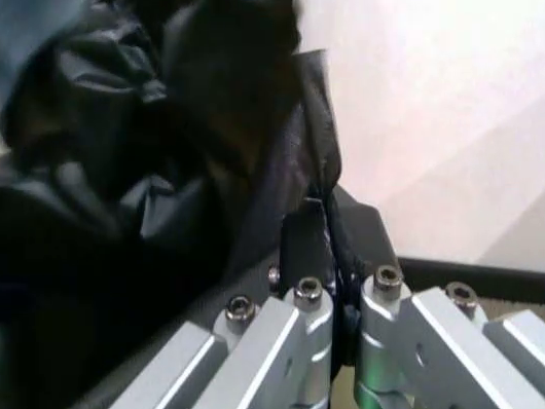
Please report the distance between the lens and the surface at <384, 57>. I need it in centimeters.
35.1cm.
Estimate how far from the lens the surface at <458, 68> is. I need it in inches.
13.8in.
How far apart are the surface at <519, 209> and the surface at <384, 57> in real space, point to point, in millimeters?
266mm.
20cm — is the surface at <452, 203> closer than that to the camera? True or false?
False.
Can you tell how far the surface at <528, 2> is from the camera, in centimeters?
31.3cm.
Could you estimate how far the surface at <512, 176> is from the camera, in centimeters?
41.3cm.
